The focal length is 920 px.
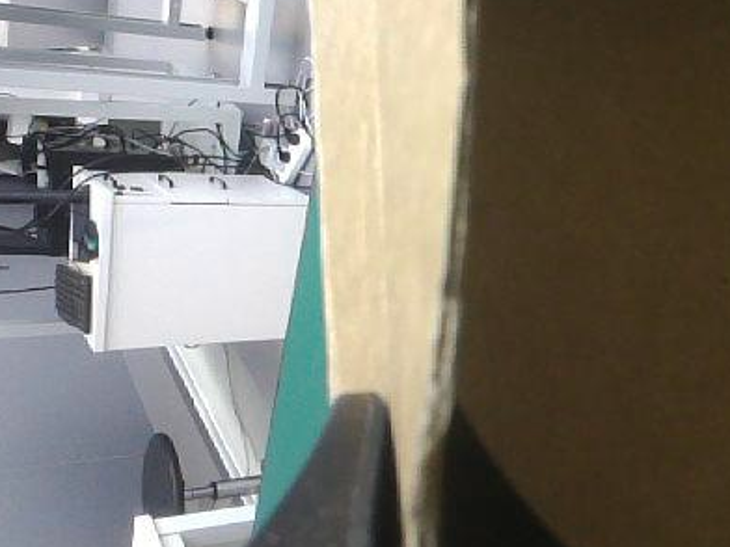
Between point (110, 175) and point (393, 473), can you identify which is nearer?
point (393, 473)

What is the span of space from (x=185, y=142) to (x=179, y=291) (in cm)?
72.0

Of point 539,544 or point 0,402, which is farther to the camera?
point 0,402

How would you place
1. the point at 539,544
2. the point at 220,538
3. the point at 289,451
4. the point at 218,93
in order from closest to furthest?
the point at 539,544
the point at 289,451
the point at 220,538
the point at 218,93

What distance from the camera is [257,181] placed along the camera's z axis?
2517mm

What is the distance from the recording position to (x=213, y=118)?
2727mm

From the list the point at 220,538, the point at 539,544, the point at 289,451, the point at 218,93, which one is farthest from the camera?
the point at 218,93

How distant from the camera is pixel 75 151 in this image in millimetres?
2674

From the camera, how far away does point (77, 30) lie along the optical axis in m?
3.304

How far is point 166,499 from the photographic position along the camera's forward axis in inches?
90.39

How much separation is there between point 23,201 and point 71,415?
1.232 m

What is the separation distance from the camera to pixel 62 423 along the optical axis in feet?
10.939

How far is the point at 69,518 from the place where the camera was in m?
2.940

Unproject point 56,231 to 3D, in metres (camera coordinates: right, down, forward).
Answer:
(-0.806, -0.112, 2.443)

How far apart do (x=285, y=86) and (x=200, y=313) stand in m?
0.677

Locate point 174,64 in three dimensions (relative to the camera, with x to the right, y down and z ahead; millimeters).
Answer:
(-655, -721, 3142)

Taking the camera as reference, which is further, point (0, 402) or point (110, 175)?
point (0, 402)

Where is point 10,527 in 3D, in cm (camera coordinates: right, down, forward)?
(-105.4, 75.4, 285.5)

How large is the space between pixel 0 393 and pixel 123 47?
132.3cm

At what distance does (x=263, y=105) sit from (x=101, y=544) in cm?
141.5

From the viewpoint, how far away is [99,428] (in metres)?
3.351

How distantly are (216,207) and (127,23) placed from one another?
1.244 meters

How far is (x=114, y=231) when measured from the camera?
7.056ft
